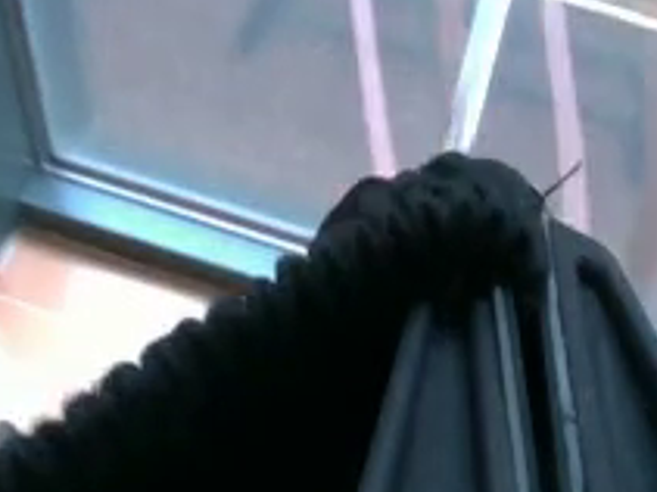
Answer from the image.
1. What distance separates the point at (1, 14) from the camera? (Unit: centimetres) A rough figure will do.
135 cm
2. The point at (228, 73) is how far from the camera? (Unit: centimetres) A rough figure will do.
130 cm
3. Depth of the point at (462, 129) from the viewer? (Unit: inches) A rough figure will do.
48 in
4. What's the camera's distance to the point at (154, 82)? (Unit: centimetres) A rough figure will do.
136 cm
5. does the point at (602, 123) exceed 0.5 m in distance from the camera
yes
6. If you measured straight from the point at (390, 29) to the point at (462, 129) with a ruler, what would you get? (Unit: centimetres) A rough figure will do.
15 cm
